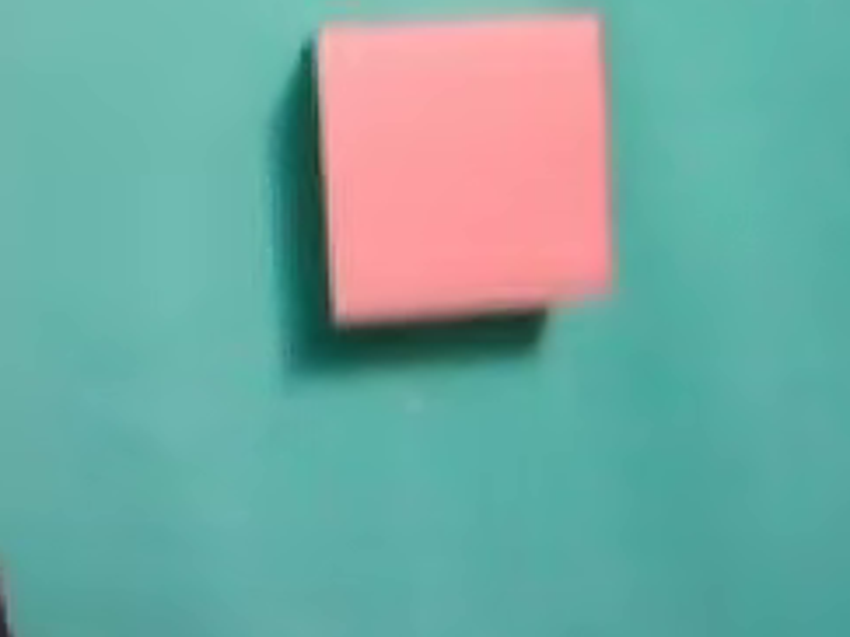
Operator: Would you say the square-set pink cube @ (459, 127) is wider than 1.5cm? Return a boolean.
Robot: True
